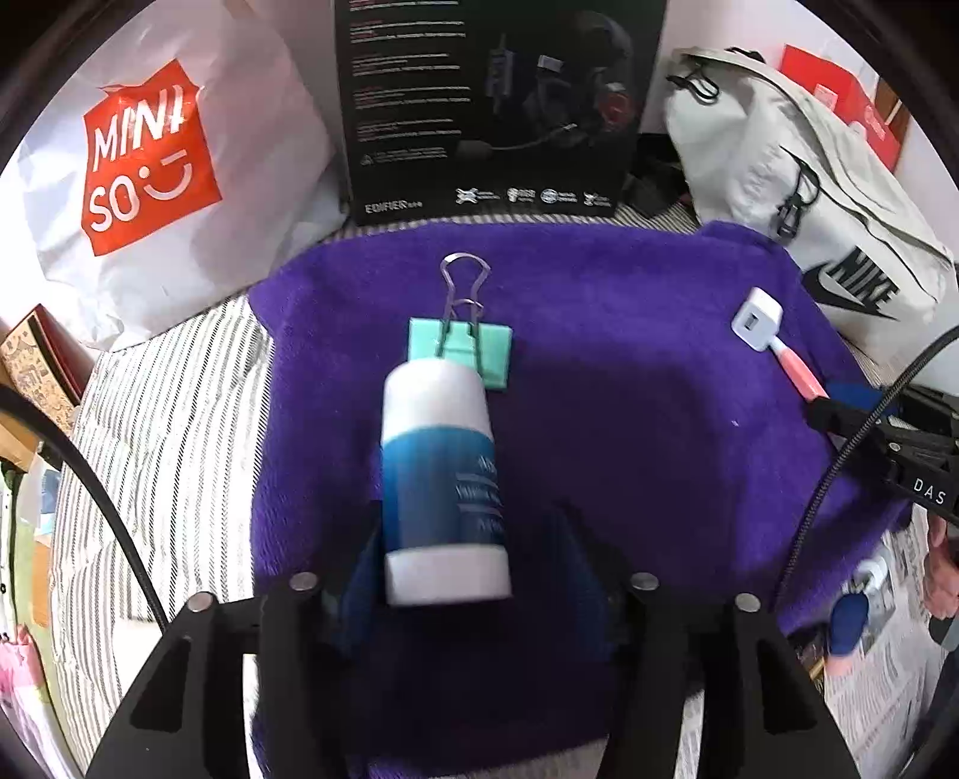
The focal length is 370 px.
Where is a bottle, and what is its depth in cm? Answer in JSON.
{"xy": [441, 488], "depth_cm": 9.7}
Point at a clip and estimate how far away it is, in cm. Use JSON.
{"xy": [474, 344], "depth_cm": 14.6}
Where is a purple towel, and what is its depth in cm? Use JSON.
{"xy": [634, 409], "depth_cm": 15.3}
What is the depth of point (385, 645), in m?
0.098
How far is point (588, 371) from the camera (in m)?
0.163
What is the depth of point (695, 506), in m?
0.129
